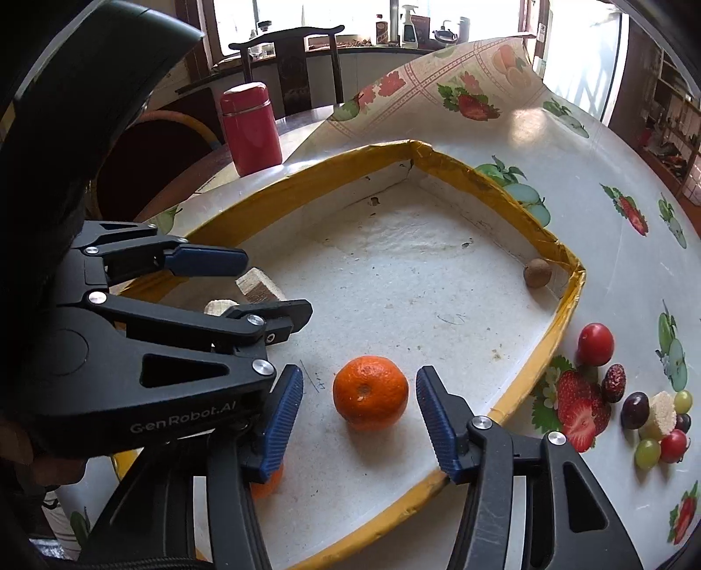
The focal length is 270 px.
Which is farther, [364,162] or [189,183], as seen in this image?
[189,183]

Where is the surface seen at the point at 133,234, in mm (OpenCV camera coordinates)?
(-124, -37, 107)

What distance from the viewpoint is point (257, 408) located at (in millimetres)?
77

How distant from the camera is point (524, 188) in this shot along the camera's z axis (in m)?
0.215

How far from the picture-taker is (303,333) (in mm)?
159

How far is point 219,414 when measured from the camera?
0.063m

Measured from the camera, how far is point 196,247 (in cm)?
13.0

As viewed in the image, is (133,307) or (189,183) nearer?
(133,307)

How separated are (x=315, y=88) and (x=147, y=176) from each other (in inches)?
34.08

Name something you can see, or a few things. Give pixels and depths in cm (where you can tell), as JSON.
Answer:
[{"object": "dark plum", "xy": [635, 410]}, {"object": "wrinkly date", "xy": [614, 382]}, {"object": "red tomato", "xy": [594, 344]}, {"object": "orange", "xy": [370, 392], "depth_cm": 11.0}]

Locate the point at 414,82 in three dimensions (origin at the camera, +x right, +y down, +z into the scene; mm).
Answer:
(74, -290, 264)

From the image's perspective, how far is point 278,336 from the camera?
4.32 inches

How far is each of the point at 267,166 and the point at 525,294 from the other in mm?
342

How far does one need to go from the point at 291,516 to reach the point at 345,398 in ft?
0.235

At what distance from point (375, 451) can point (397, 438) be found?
13 mm

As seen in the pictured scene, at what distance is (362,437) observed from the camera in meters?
0.125

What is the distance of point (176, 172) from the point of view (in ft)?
3.093

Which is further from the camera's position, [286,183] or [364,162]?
[364,162]
